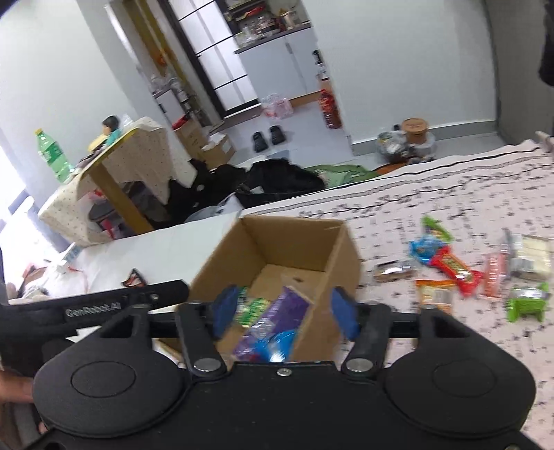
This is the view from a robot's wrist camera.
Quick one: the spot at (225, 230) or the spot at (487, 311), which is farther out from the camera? The spot at (225, 230).
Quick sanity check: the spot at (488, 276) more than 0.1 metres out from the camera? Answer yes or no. Yes.
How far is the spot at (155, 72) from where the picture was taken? Around 2.41 metres.
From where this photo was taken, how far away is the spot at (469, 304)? Around 0.23 metres.
